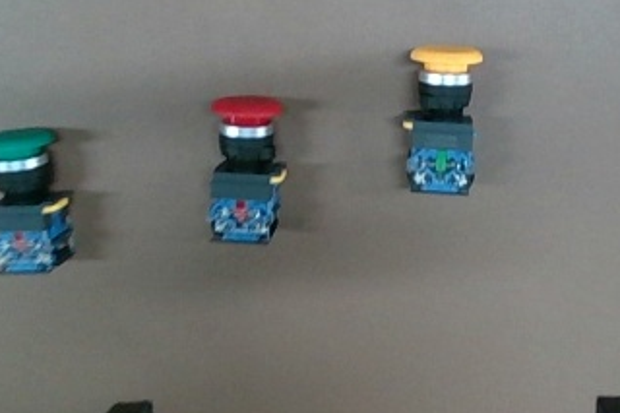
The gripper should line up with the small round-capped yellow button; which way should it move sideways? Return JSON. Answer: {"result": "right"}
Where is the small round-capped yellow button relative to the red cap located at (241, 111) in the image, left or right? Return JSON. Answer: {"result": "right"}
